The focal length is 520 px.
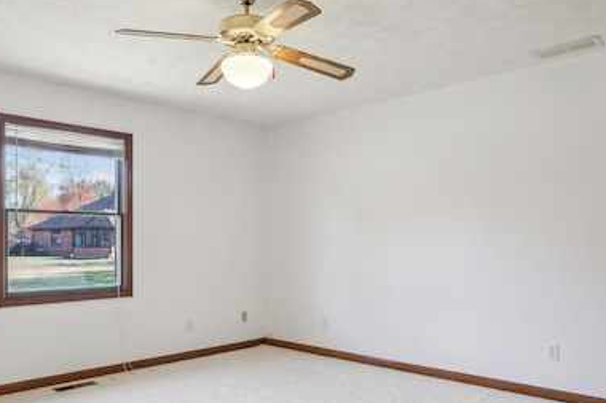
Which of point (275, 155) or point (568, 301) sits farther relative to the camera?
point (275, 155)

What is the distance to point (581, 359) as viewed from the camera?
3729 mm

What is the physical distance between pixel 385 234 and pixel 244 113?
1.92m

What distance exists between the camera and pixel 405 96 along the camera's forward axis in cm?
489

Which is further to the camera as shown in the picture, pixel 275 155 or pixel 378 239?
pixel 275 155

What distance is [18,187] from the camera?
13.7ft

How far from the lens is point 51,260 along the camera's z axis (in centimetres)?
436

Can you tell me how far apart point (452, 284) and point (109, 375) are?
10.3ft

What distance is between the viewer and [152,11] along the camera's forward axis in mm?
3054

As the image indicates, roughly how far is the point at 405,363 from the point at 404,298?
0.60 m

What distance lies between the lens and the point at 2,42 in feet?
11.3

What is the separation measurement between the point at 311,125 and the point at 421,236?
1790 mm

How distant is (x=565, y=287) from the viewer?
3853mm

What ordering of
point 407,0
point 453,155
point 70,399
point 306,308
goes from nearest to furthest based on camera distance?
point 407,0 → point 70,399 → point 453,155 → point 306,308

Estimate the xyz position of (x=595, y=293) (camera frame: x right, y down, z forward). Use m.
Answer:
(2.08, 0.67, 3.72)

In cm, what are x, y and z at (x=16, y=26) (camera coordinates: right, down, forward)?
(-174, -105, 321)

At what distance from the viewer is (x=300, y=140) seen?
578 centimetres

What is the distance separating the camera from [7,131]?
13.5 feet

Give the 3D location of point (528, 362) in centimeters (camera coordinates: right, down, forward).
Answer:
(175, 126, 398)

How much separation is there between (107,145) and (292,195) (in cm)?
202

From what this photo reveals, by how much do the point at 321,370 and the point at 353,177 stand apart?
1918mm

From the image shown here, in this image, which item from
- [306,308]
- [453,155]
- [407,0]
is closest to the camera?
[407,0]

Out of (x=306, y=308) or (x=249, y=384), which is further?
(x=306, y=308)
